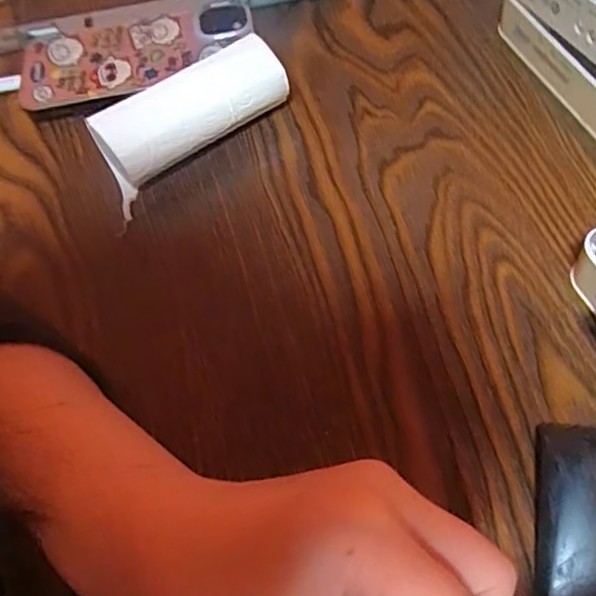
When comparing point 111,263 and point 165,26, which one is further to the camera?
point 165,26

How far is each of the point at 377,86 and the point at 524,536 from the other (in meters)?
0.268

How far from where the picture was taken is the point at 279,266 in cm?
30.6

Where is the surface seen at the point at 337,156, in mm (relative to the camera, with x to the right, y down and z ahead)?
(23, -78, 331)

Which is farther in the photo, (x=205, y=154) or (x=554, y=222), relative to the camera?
(x=205, y=154)

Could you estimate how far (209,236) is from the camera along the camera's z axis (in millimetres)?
324

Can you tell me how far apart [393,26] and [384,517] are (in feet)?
1.114

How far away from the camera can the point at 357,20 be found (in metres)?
0.390

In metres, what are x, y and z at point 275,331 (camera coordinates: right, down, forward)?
(-0.010, 0.017, 0.288)

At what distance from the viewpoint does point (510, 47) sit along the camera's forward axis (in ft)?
1.160

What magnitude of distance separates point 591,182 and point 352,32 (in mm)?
183

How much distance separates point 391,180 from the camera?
1.052 feet

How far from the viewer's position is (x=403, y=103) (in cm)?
34.7

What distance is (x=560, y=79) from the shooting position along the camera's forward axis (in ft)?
1.048

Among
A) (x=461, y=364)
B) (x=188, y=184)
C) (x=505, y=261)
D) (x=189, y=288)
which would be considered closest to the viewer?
(x=461, y=364)

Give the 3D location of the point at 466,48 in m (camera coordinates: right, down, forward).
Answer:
(0.105, -0.155, 0.366)

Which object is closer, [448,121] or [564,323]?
[564,323]

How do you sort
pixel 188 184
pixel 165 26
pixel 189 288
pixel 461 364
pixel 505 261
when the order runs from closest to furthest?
1. pixel 461 364
2. pixel 505 261
3. pixel 189 288
4. pixel 188 184
5. pixel 165 26

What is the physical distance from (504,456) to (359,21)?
294mm

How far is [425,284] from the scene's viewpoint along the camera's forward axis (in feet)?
0.911

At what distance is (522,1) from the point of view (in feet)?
1.099

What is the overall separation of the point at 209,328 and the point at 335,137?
130 millimetres

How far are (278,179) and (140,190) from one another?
0.245 ft
